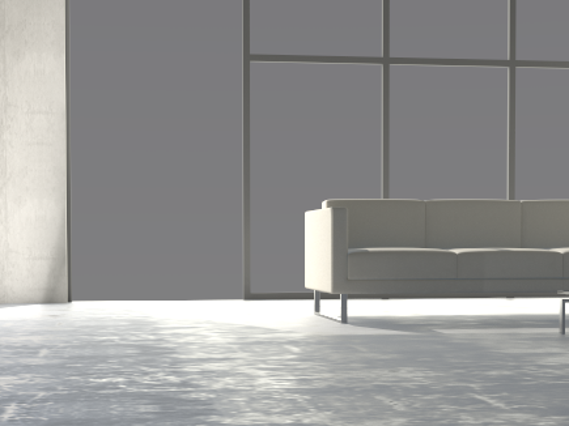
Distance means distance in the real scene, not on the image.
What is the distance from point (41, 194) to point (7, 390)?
4930 millimetres

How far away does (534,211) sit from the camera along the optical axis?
21.8 ft

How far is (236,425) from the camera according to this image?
255cm

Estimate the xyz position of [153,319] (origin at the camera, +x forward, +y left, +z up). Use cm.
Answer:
(620, 70, -57)

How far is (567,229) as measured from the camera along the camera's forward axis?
6680 mm

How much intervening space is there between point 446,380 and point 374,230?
3.15 m

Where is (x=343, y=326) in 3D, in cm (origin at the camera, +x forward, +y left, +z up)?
(568, -29, -56)

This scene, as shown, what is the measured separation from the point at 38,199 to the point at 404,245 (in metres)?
2.79

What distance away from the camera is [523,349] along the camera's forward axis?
14.4 feet

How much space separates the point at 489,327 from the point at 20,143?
3.82m

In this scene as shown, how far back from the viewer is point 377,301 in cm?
819

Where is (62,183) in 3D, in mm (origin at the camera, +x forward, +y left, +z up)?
(8008, 1531, 199)

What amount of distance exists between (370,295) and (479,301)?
0.81 metres

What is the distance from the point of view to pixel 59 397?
301cm

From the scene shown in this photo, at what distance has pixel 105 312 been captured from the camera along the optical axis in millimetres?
6807

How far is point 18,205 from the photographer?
7.96 meters

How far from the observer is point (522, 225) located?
6.65 m

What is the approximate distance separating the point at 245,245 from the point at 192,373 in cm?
477
